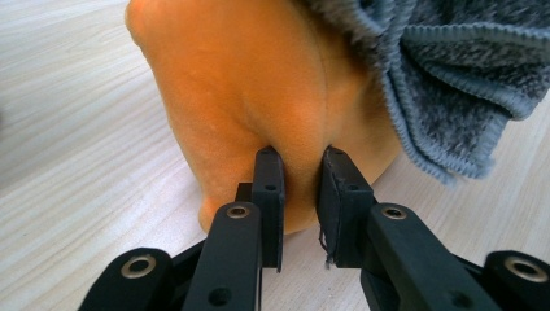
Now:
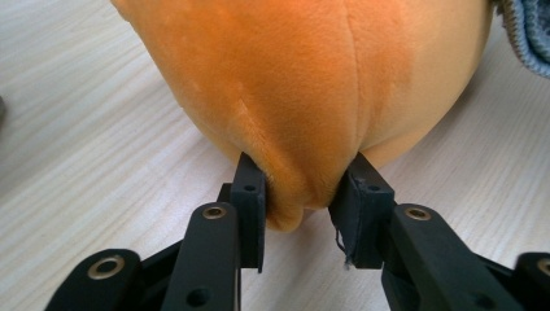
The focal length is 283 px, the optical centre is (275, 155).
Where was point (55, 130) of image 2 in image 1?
[44, 140]
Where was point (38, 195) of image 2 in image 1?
[23, 198]
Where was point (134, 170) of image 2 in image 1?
[115, 182]
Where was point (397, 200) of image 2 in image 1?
hidden
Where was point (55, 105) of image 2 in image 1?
[46, 118]
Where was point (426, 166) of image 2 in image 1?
hidden
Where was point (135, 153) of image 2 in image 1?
[118, 167]
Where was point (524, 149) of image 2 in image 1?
[438, 188]
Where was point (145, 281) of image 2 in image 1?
on the gripper
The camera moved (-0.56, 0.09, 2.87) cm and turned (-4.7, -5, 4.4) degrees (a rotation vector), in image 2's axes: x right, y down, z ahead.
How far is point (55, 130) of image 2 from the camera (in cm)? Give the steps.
Same point in image 1: (44, 140)
Lens distortion: small
Without the rotation = (44, 140) rotated by (4.7, 5, -4.4) degrees = (80, 134)
Shift in x = 80 - 55 = 25 px
Pixels from centre = 80 - 275 = -195 px
Depth = (focal length · move right - pixels from centre · move ahead) / shift = (283 · (-0.56) - (-195) · 2.87) / 25 = (-158.48 - (-559.65)) / 25 = 401.17 / 25 = 16.0 cm
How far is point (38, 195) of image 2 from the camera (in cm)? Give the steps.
Same point in image 1: (23, 198)
Lens distortion: small
Without the rotation = (23, 198) rotated by (4.7, 5, -4.4) degrees = (69, 189)
Shift in x = 69 - 38 = 31 px
Pixels from centre = 69 - 275 = -206 px
Depth = (focal length · move right - pixels from centre · move ahead) / shift = (283 · (-0.56) - (-206) · 2.87) / 31 = (-158.48 - (-591.22)) / 31 = 432.74 / 31 = 14.0 cm
